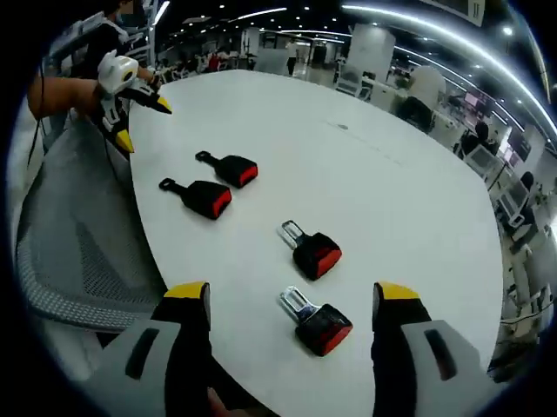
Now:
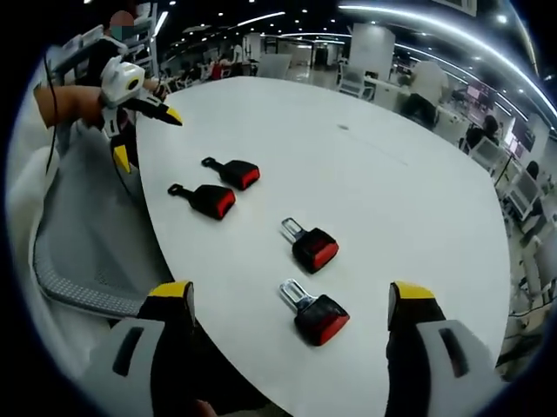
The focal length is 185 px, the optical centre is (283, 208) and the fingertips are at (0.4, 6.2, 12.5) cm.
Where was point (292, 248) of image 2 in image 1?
[293, 253]
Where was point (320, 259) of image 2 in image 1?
[323, 266]
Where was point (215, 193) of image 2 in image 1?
[210, 190]
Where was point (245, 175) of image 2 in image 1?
[243, 173]
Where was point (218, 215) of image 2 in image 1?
[213, 214]
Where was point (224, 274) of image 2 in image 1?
[218, 277]
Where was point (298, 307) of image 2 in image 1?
[300, 316]
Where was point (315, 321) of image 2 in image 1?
[318, 331]
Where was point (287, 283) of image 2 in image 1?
[288, 291]
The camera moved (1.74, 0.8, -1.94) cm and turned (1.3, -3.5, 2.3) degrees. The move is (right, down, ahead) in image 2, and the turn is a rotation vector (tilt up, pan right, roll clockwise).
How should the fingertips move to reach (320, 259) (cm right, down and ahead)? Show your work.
Match in image 1: (323, 266)
Lens distortion: small
Without the rotation = (323, 266) rotated by (-1.3, 3.5, -2.3) degrees = (338, 270)
Disparity in x = 338 − 320 = 18 px
Pixels from centre = 338 − 283 = 55 px
Depth = (focal length × move right − pixels from centre × move ahead) ÷ disparity = (185 × 1.74 − 55 × (-1.94)) ÷ 18 = (321.9 − (-106.7)) ÷ 18 = 428.6 ÷ 18 = 23.8 cm
Right of the camera ≈ 5.0 cm
Down from the camera ≈ 6.9 cm
From the fingertips = (right, down, depth) − fingertips = (5.0, 6.9, 23.8) − (0.4, 6.2, 12.5) = (4.6, 0.7, 11.3) cm
Between the fingers? no
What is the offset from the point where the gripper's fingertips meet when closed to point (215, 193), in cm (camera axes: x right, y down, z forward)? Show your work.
Match in image 1: (210, 190)
Lens distortion: small
Without the rotation = (210, 190) rotated by (-1.3, 3.5, -2.3) degrees = (222, 197)
Disparity in x = 222 − 215 = 7 px, too small to triangulate
Depth by eye ≈ 29.8 cm
Right of the camera ≈ -11.6 cm
Down from the camera ≈ -2.5 cm
From the fingertips = (right, down, depth) − fingertips = (-11.6, -2.5, 29.8) − (0.4, 6.2, 12.5) = (-12.0, -8.7, 17.3) cm
Between the fingers? no
